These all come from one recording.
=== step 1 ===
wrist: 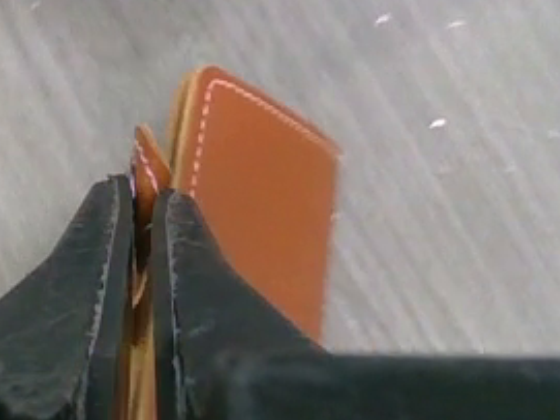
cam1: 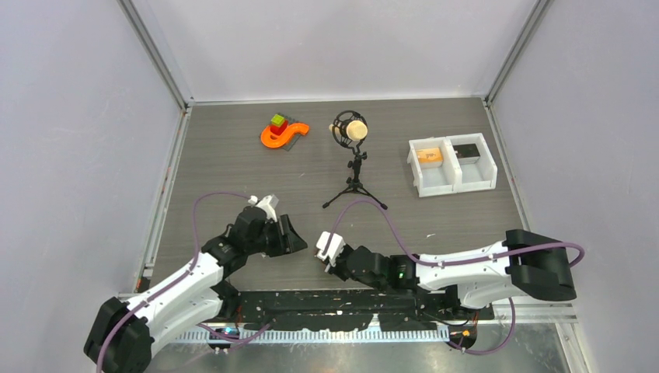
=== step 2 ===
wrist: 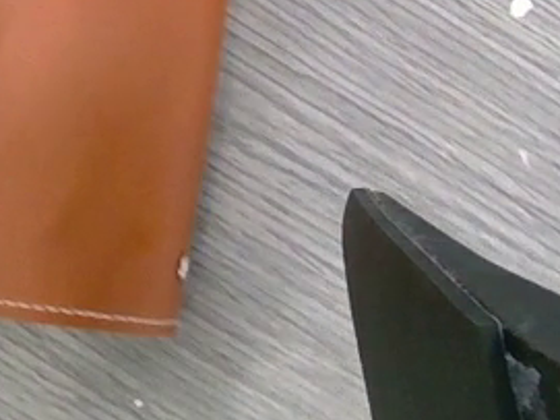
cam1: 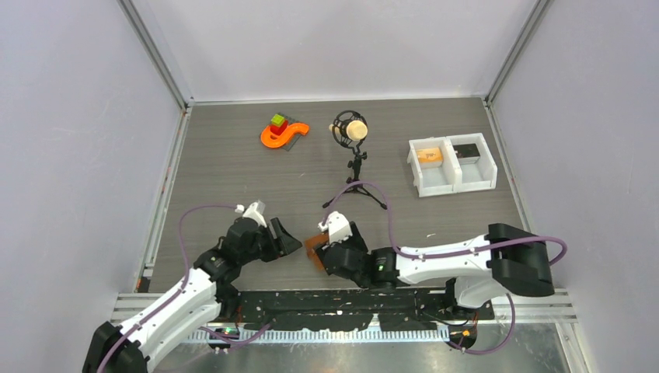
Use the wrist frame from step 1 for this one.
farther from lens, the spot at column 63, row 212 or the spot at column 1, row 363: The spot at column 63, row 212
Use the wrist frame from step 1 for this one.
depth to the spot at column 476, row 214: 26.7cm
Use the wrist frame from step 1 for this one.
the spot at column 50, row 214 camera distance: 23.2cm
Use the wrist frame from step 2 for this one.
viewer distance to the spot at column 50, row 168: 19.3cm
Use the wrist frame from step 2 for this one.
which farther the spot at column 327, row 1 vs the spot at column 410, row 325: The spot at column 327, row 1
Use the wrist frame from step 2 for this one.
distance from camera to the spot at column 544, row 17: 23.0cm
